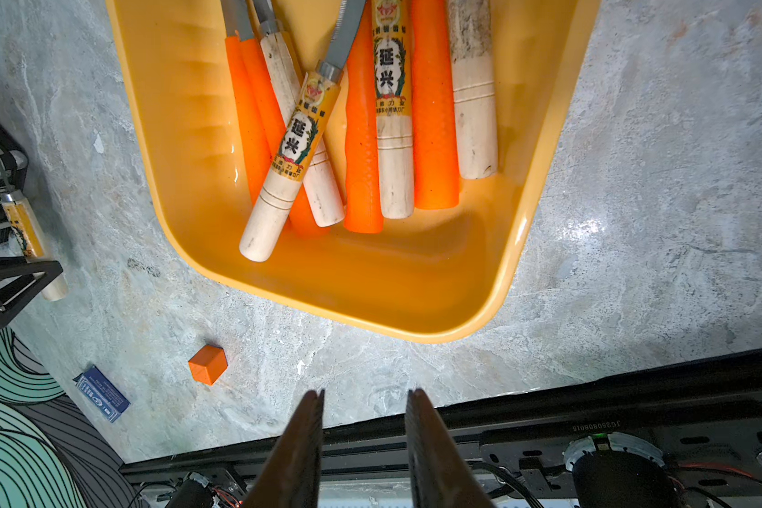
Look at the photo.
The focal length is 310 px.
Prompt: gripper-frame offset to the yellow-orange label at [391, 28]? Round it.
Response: Right 0.02 meters, then up 0.11 meters, then forward 0.15 meters

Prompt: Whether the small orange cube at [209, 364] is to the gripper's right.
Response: No

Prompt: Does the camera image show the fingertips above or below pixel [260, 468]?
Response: Above

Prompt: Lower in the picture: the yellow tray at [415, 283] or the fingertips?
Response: The fingertips

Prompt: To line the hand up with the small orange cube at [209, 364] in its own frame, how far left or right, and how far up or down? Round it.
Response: Left 0.18 meters, then down 0.21 meters

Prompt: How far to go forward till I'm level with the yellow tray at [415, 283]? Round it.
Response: ~0.12 meters

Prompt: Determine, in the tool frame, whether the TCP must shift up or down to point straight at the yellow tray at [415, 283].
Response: Down

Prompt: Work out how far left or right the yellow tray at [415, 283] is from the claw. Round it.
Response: Right 0.04 meters

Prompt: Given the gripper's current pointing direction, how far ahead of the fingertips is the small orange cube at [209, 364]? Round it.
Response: ~0.20 meters

